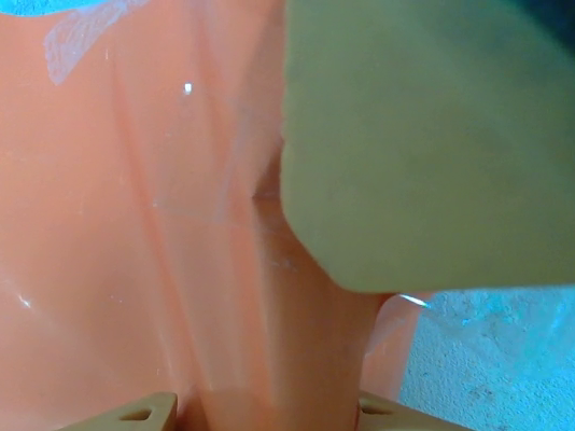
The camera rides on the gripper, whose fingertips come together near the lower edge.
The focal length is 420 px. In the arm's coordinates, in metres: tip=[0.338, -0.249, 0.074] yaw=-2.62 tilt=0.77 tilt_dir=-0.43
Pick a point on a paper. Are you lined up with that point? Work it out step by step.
Paper: at (71, 216)
Going straight down, the gripper lands at: (259, 415)
Error right in the picture ≈ -0.056 m
Error up in the picture ≈ 0.051 m
Picture right, in the arm's axes = (cos(yaw), sin(yaw)) = (cos(-2.62), sin(-2.62)) = (-0.867, -0.498)
Picture up, in the arm's axes = (-sin(yaw), cos(yaw)) = (0.498, -0.867)
Move = error right × picture right + error up × picture up = -0.056 × (-0.867, -0.498) + 0.051 × (0.498, -0.867) = (0.074, -0.016) m
New position = tip + move = (0.338, -0.249) + (0.074, -0.016) = (0.412, -0.265) m
Distance to move = √(0.074² + (-0.016)²) = 0.076 m
Lined up (within 0.02 m)? 0.076 ≥ 0.02, so no
